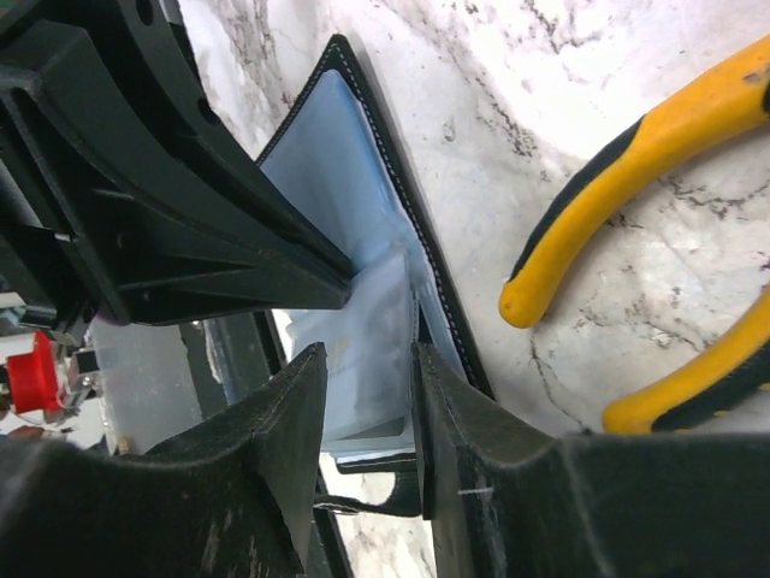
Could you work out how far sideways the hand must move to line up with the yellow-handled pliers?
2.7 in to the right
